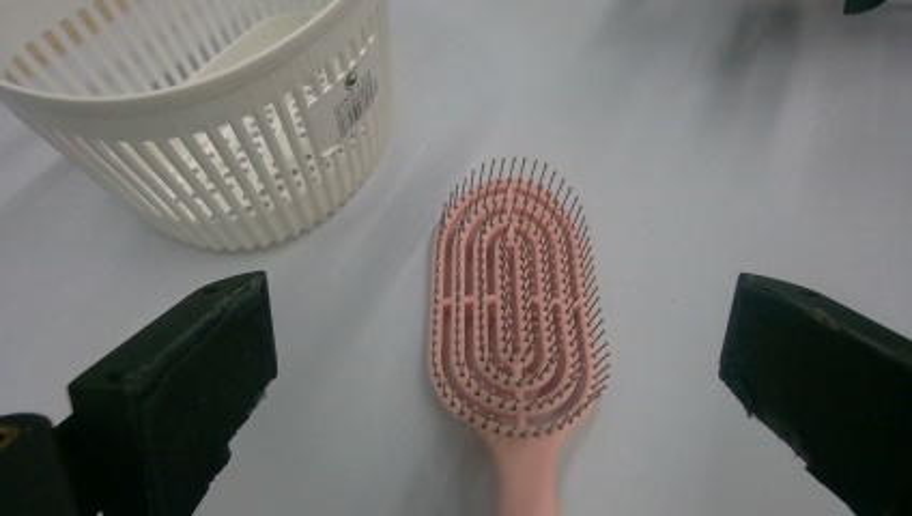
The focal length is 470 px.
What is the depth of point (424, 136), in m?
0.271
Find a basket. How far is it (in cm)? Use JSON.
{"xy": [214, 102], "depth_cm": 14.7}
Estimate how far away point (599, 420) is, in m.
0.190
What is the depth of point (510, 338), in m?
0.194
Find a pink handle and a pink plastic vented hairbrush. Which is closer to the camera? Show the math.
Pink handle: pixel (523, 456), depth ≈ 16.3 cm
Pink plastic vented hairbrush: pixel (517, 357), depth ≈ 18.8 cm
Comparison: 16.3 < 18.8
Closer to the camera: pink handle
